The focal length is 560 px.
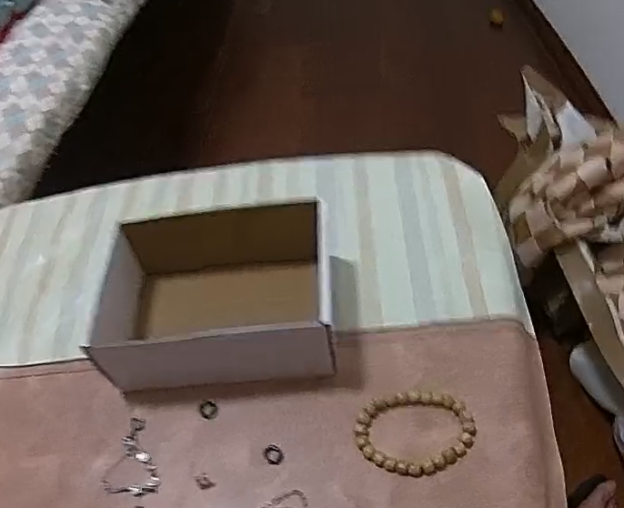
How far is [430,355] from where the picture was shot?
420 millimetres

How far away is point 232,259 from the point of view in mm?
497

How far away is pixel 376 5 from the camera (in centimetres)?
182.9

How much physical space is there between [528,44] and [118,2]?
1206mm

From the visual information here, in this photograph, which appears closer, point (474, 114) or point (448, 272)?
point (448, 272)

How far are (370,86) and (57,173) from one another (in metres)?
0.859

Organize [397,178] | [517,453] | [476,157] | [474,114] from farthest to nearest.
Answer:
[474,114]
[476,157]
[397,178]
[517,453]

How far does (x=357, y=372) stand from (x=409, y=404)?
48 millimetres

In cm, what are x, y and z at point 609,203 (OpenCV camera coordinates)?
(43.8, -9.0, 75.7)

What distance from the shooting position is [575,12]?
53.29 inches

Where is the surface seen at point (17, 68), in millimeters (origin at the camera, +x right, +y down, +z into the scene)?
(-496, -322, 806)

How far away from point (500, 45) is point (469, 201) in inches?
51.68

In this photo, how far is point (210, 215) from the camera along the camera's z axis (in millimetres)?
460

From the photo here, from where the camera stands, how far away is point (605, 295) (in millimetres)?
715

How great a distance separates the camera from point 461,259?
474 mm

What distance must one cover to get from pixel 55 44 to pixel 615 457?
1.167 meters

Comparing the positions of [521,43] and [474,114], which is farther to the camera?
[521,43]

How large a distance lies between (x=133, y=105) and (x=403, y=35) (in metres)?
0.831

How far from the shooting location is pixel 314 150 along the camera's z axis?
1.307 m

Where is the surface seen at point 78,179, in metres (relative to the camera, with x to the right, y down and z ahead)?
(-0.606, -0.209, 1.360)

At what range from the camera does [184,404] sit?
41.9 cm

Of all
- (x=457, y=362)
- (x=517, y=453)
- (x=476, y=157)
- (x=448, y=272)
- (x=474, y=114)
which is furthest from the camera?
(x=474, y=114)

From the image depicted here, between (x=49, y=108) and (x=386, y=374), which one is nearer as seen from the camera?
(x=386, y=374)
